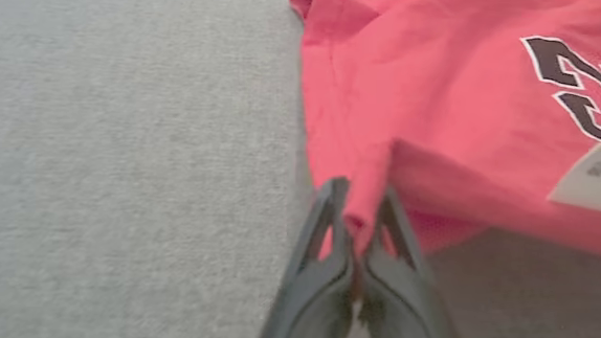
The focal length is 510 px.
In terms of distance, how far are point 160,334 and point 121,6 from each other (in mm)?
215

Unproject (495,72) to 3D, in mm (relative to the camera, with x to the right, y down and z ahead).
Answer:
(104, -51, 262)

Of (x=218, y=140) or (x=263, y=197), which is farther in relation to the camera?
(x=218, y=140)

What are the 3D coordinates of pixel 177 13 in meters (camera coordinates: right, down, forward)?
(-0.072, -0.093, 0.308)

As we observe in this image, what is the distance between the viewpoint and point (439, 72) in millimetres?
247

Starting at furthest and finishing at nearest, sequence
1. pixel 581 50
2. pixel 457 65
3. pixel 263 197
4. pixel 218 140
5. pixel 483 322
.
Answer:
pixel 581 50, pixel 457 65, pixel 218 140, pixel 263 197, pixel 483 322

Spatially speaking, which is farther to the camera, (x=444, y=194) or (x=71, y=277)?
(x=71, y=277)

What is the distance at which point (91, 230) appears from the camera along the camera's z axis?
18.7 centimetres

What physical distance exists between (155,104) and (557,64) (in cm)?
21.9

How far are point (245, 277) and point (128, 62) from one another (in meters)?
0.142

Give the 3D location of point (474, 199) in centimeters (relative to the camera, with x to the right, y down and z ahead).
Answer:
(4.0, 0.7, 11.4)

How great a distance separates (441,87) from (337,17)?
7.6cm

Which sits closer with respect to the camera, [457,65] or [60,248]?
[60,248]

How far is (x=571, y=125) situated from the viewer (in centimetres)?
23.2

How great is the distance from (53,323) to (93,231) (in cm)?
3.4

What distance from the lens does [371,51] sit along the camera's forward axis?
0.840 ft

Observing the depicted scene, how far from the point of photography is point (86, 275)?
175 mm

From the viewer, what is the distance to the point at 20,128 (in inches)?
8.73

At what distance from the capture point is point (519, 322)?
0.174m

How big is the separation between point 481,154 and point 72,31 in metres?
0.220

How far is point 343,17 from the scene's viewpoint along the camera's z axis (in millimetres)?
280

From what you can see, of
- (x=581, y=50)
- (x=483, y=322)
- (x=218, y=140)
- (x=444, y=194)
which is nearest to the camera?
(x=444, y=194)

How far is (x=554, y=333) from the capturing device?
0.564 ft
